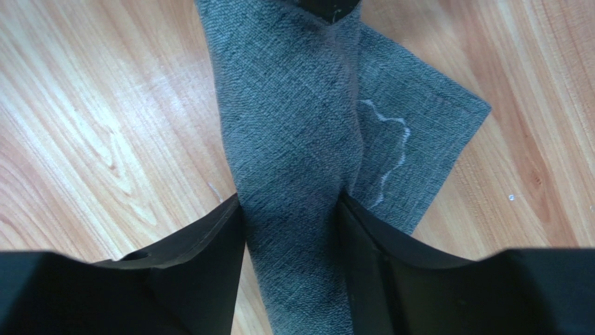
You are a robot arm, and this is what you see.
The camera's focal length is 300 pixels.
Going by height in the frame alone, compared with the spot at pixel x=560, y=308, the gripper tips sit higher.
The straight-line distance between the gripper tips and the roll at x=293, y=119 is 2.0 inches.
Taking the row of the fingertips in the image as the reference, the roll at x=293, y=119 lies above it.
